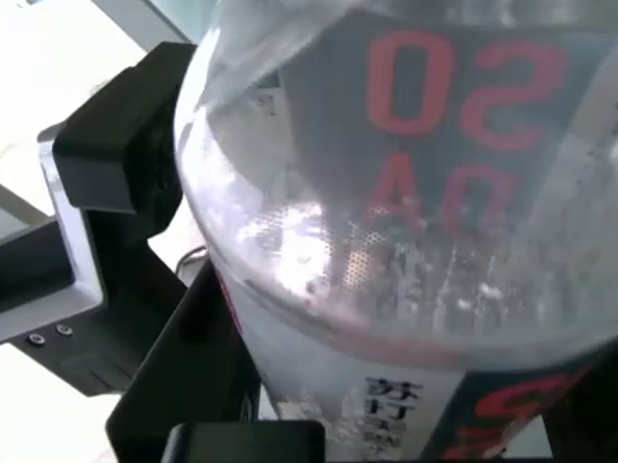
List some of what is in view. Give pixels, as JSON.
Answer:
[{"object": "grey bracket", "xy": [23, 320]}]

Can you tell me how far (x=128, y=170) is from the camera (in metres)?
0.153

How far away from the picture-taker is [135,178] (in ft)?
0.516

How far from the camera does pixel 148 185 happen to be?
6.43 inches

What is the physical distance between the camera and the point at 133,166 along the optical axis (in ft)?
0.507
